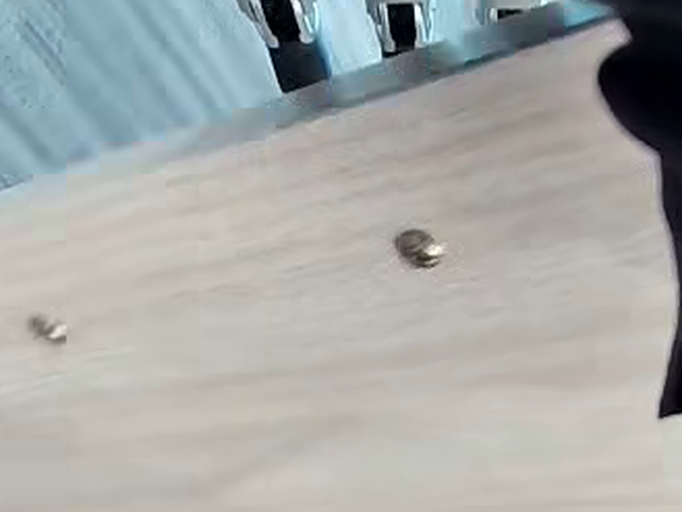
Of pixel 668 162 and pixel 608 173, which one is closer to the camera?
pixel 668 162

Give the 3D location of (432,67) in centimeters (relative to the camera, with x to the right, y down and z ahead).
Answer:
(1.7, -3.5, 11.4)

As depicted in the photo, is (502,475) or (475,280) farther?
(502,475)

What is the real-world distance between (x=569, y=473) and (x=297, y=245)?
0.10 m

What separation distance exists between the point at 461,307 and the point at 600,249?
37mm

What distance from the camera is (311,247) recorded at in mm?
147

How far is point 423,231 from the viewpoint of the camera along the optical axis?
133mm

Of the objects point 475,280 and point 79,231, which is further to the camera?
point 79,231

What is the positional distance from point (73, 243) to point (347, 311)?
0.07 metres

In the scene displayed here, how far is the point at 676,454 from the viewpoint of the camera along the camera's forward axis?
0.511ft

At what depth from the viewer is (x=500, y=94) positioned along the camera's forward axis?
10.7 centimetres

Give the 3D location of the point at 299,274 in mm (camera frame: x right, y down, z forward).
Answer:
(-9, 4, 154)

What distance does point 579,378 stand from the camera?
14.9 centimetres

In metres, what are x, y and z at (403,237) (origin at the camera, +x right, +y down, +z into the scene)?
(0.014, -0.004, 0.136)

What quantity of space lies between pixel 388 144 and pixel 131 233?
0.239 ft

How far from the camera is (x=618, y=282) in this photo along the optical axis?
0.13m

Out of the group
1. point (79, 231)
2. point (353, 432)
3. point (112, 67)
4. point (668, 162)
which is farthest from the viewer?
point (112, 67)

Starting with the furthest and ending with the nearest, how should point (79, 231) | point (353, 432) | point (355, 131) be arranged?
point (353, 432) > point (79, 231) > point (355, 131)

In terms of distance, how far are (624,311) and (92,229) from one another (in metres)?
0.13

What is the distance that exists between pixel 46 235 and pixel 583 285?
0.13 metres

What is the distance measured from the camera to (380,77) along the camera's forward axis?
0.403ft

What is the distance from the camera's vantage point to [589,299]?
0.13 meters

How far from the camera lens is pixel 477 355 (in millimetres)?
155
